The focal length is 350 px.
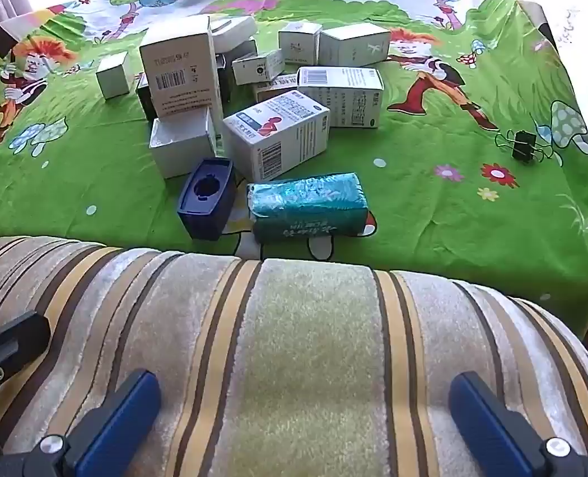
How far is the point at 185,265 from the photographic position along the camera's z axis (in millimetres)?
152

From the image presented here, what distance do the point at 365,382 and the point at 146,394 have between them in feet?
0.236

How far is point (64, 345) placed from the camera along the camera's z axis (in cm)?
11.7

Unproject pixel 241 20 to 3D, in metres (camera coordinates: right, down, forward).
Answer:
(-0.055, -0.225, 0.300)

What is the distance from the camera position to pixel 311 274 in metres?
0.148

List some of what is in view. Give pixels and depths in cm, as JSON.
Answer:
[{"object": "dark blue holder", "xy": [208, 199], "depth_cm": 20.7}, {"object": "tall white box", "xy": [182, 73], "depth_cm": 22.4}, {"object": "teal tissue pack", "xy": [308, 204], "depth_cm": 19.7}, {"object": "black binder clip", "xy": [526, 146], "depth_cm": 25.6}, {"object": "blue-and-white medicine box", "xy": [277, 135], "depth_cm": 21.9}, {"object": "striped cushion", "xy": [311, 428], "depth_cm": 9.2}]

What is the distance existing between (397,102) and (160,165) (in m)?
0.222

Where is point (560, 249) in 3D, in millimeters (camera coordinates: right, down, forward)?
(205, 3, 207)

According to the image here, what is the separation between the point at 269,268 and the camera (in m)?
0.152

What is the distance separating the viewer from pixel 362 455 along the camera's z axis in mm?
85

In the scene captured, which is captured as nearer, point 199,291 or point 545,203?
point 199,291

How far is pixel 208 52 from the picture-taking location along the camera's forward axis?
215 millimetres

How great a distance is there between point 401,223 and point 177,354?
0.542 feet

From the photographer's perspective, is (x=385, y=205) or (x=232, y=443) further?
(x=385, y=205)

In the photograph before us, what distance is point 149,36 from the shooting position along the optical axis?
0.677ft

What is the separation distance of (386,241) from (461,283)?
66 mm

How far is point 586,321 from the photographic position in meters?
0.208
